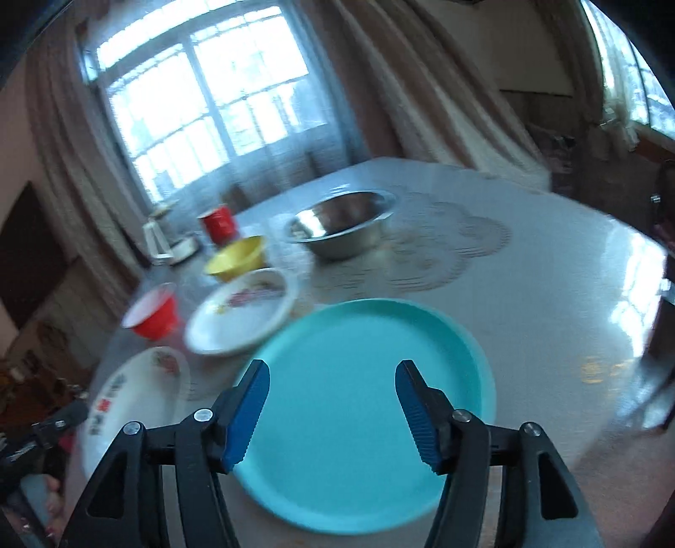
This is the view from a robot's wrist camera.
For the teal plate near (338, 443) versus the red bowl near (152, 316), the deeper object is the red bowl.
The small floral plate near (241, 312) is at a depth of 13 inches.
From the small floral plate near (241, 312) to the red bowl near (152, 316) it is 6 inches.
